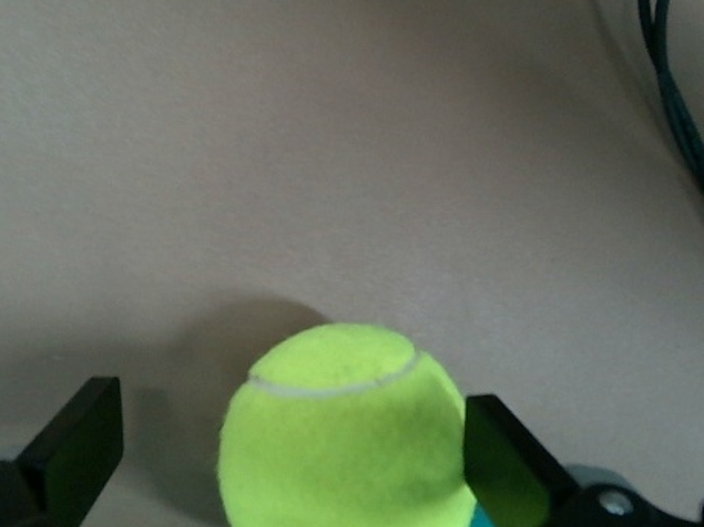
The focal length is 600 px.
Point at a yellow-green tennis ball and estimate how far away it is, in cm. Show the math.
Pixel: (341, 437)
Opposite edges: (221, 433), (462, 433)
Span in pixels = 462 - 221 = 241 px
Physical span: about 6.0 cm
Distance from the camera = focal length * physical span / span in pixels = 600 * 6.0 / 241 = 14.9 cm
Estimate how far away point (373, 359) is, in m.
0.15
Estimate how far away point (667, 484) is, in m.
0.23
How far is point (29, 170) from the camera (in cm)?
15.8
